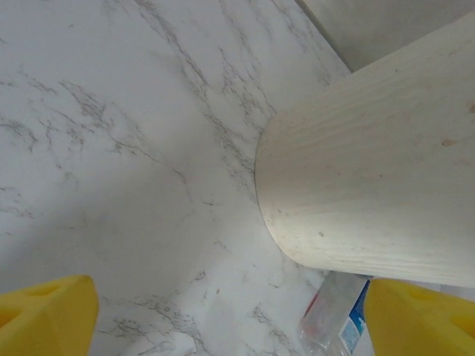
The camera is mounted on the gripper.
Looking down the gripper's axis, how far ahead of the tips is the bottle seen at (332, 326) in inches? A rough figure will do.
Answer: In the pointing direction, the distance still to close between the jaws and the bottle seen at (332, 326) is 6 in.
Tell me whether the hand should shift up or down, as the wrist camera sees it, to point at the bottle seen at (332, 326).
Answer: Judging by the wrist camera, the tool tip reaches alignment with the bottle seen at (332, 326) by moving down.
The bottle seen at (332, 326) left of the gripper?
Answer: nope
